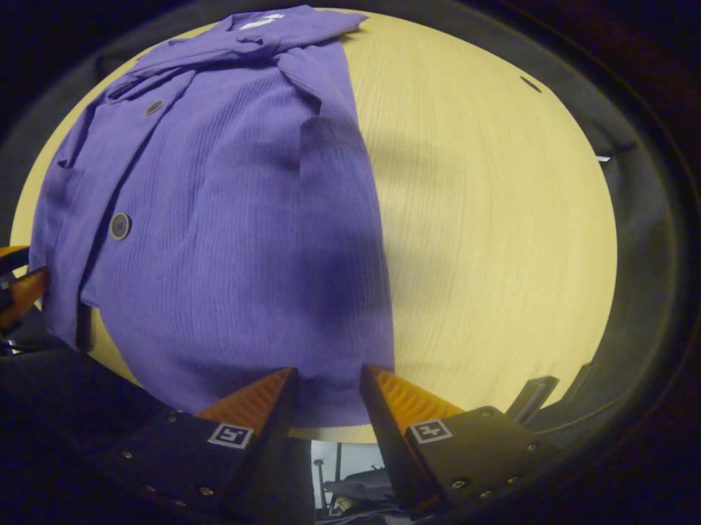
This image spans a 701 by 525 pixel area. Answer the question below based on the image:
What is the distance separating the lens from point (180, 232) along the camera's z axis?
124 mm

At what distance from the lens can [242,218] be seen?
12.7cm

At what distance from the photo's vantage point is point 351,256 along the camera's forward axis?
136mm

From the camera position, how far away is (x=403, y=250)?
15.3 cm

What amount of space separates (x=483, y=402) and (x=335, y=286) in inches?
8.24

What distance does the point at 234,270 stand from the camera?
12.7 centimetres

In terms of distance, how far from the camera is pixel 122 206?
4.52 inches

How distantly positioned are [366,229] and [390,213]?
26 mm

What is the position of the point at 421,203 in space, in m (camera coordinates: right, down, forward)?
(0.048, -0.046, 0.153)

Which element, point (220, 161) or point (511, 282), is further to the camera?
point (511, 282)

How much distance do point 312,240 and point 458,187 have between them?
0.374ft

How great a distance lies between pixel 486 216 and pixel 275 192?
0.150m

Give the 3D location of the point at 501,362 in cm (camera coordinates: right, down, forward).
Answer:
(14.6, 9.9, 17.4)

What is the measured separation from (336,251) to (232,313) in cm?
7.4

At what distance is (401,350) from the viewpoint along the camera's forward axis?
0.158 m

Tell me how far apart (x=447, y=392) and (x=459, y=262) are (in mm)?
126

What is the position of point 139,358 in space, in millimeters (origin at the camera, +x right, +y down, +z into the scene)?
(-167, 84, 120)

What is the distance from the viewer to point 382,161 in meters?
0.149

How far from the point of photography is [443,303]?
0.523ft

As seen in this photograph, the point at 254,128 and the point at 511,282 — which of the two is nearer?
the point at 254,128
